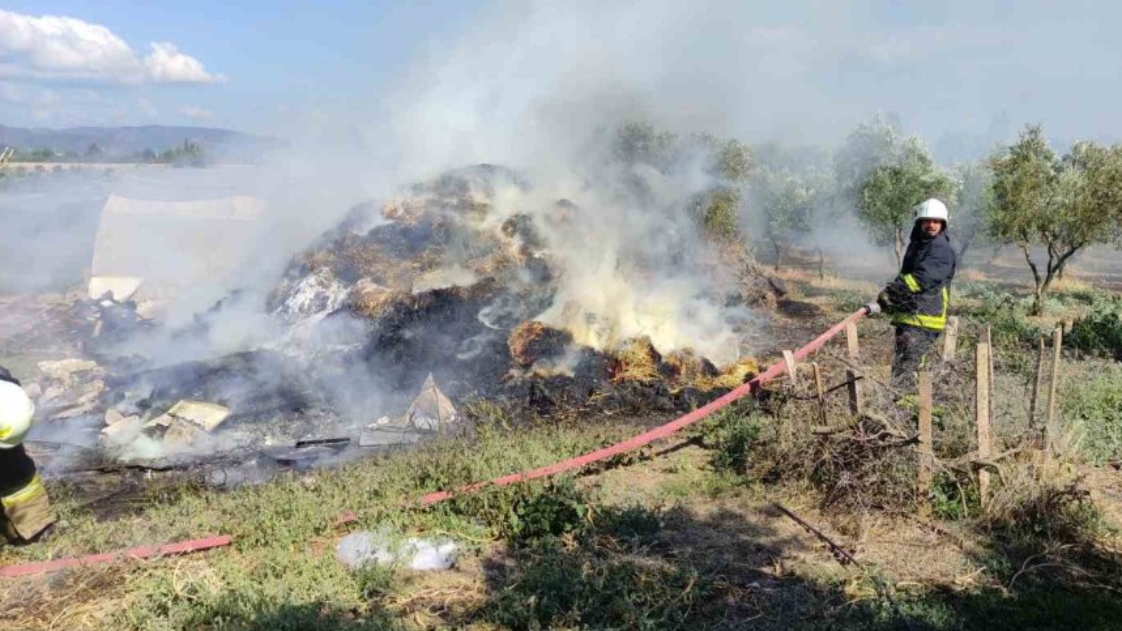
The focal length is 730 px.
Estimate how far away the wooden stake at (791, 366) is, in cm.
648.0
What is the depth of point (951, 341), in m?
5.840
